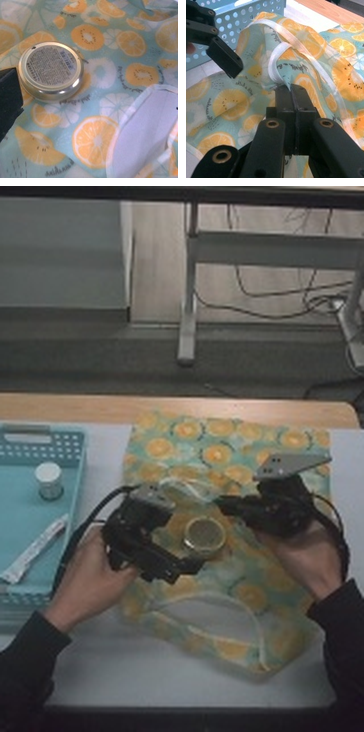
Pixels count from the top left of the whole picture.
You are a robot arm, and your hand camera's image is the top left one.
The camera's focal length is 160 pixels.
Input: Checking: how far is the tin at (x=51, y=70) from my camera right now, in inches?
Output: 6.7 inches
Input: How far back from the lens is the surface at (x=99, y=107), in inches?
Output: 7.2 inches
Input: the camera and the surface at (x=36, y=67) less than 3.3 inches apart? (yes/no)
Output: No
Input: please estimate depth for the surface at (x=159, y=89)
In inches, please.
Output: 8.3 inches
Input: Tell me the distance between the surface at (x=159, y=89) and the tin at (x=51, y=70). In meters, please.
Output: 0.141 meters
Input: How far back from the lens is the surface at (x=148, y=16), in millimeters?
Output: 262 millimeters
